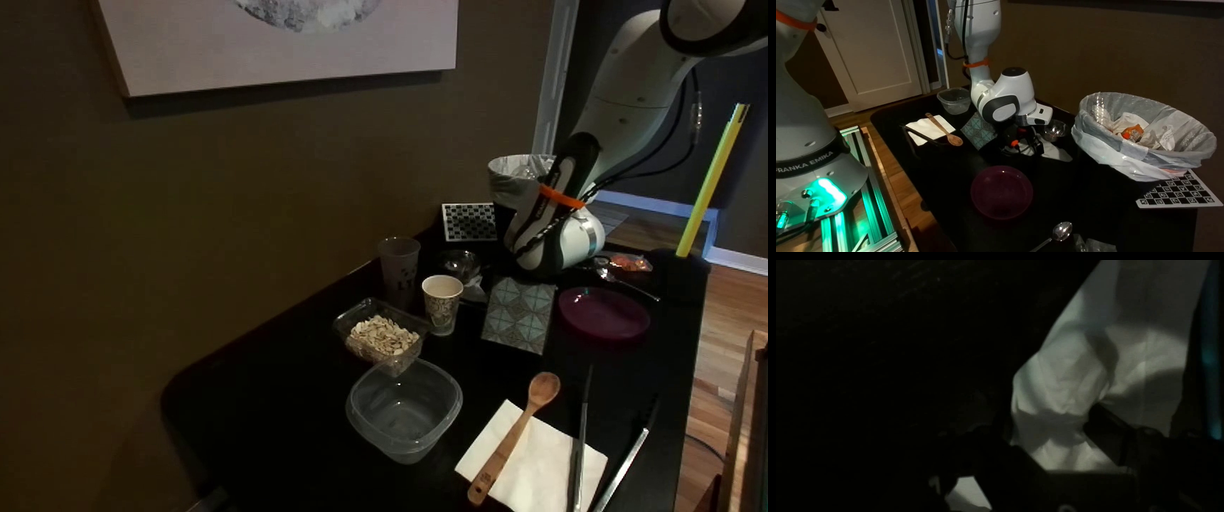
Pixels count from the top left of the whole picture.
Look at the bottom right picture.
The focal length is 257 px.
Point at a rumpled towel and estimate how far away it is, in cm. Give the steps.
Location: (1069, 382)
Edges: (1041, 347), (1181, 376)
Size in pixels = sqrt((1181 - 1041)**2 + (376 - 347)**2) = 143 px
Real size ~ 7.5 cm
Distance = focal length * real size / size in pixels = 257 * 7.5 / 143 = 13.5 cm
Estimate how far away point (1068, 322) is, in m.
0.118
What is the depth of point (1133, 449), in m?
0.136
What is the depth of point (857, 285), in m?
0.113
